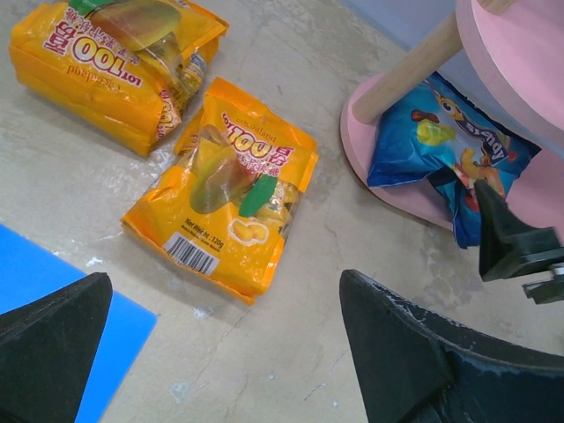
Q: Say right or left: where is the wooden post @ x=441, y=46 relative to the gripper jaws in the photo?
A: Right
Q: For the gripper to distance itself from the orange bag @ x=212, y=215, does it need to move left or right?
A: Right
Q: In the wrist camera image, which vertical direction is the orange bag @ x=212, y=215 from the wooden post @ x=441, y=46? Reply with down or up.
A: Down
